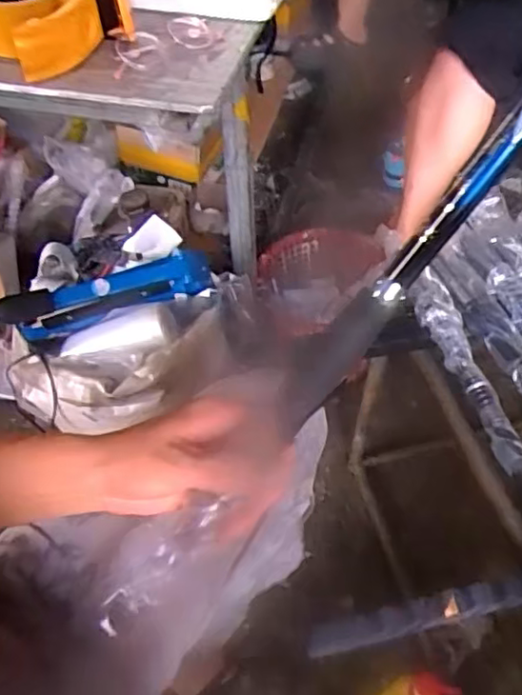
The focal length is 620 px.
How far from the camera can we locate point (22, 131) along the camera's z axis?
52.96 inches

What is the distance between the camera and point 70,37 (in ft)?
2.020

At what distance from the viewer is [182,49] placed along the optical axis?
26.14 inches

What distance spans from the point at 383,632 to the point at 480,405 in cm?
26.9

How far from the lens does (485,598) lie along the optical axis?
58.5 cm

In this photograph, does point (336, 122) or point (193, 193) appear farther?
point (336, 122)

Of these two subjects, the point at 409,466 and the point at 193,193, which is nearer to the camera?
the point at 409,466

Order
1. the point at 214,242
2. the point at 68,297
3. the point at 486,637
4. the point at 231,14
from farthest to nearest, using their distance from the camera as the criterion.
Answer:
the point at 214,242 → the point at 486,637 → the point at 68,297 → the point at 231,14

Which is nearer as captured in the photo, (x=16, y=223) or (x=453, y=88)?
(x=453, y=88)

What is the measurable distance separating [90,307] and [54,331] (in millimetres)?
70

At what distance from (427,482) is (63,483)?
3.138ft

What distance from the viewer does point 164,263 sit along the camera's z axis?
0.938m

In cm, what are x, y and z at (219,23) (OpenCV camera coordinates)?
(-4.7, -37.0, 69.9)

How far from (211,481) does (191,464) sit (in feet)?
0.049

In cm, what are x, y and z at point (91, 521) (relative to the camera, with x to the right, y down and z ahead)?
(-13.9, 14.3, 52.1)

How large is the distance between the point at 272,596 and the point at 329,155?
1.152m

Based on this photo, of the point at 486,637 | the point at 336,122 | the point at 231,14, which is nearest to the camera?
the point at 231,14

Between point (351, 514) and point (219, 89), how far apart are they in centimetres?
87.0

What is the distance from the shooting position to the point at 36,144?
4.450ft

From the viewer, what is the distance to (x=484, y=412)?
0.693m

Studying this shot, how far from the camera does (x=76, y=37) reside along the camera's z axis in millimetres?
619

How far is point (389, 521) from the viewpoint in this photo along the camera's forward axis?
1.217 metres

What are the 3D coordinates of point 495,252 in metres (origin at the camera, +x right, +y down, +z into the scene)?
(0.317, -0.128, 0.830)
